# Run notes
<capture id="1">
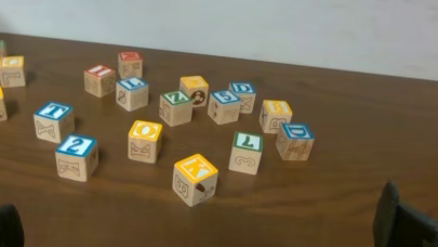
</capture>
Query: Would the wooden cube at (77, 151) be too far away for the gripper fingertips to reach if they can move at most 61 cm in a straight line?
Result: no
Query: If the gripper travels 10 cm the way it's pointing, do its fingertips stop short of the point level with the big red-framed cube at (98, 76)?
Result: yes
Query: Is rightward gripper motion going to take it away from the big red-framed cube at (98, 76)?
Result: yes
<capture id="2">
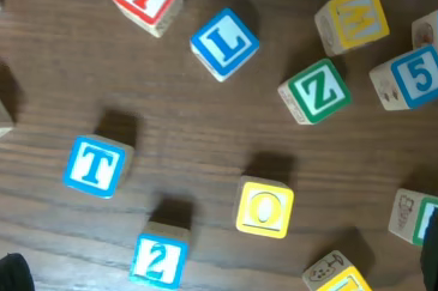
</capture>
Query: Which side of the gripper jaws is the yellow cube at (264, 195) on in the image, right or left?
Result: right
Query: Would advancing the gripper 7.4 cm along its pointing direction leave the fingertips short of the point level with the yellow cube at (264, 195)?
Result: yes
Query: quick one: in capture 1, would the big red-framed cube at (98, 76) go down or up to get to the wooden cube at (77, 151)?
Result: down
